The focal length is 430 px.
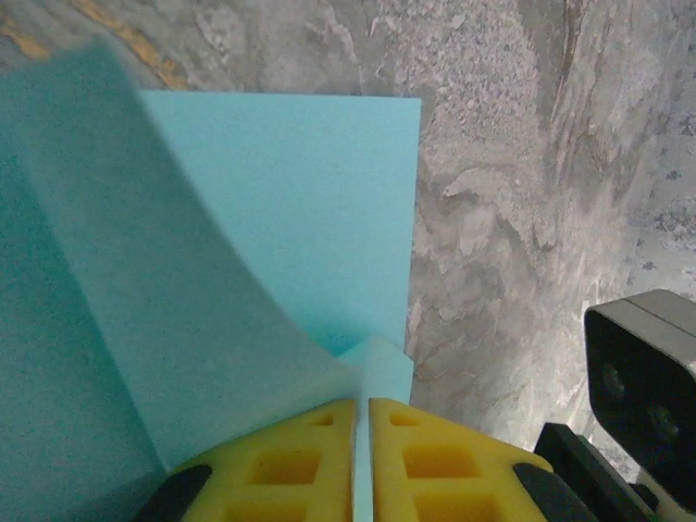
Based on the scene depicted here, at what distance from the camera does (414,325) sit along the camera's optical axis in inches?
4.54

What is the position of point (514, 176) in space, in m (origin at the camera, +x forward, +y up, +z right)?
(0.146, 0.029, 0.056)

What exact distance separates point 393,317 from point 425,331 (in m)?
0.021

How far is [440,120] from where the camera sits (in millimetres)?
101

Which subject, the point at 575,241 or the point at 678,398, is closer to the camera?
the point at 678,398

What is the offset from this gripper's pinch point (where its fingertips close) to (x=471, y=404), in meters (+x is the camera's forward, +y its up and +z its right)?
(0.073, -0.021, 0.045)

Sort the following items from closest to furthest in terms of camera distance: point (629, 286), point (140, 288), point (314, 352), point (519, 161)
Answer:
point (140, 288)
point (314, 352)
point (519, 161)
point (629, 286)

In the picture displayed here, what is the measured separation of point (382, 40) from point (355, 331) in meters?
0.057

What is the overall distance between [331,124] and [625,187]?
338 mm

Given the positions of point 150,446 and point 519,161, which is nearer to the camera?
point 150,446

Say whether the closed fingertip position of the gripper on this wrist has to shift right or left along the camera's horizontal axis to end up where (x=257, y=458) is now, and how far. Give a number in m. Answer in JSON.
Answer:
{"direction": "left", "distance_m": 0.017}

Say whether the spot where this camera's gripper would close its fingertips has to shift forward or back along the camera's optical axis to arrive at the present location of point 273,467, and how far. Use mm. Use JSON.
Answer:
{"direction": "back", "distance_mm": 21}

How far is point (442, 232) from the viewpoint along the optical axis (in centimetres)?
11.4

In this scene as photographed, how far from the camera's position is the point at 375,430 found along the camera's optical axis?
0.246 feet

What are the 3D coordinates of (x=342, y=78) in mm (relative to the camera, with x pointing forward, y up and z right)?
(73, 32, -2)

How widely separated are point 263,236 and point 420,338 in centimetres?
6.6

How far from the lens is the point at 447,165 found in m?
0.108

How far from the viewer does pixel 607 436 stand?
0.609m

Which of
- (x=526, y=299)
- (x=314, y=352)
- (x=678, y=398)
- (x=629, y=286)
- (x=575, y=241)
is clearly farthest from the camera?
(x=629, y=286)

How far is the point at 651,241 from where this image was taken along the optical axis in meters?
0.542

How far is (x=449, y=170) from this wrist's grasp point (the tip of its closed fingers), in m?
0.065

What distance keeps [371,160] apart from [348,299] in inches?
1.11

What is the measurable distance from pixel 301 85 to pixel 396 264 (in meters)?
0.047

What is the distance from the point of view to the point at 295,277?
0.242 ft

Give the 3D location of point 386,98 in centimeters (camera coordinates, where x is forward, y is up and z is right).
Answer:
(8.3, 3.2, 0.6)

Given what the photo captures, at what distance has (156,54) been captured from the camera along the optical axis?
0.163 feet

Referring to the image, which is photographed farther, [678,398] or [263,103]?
[678,398]
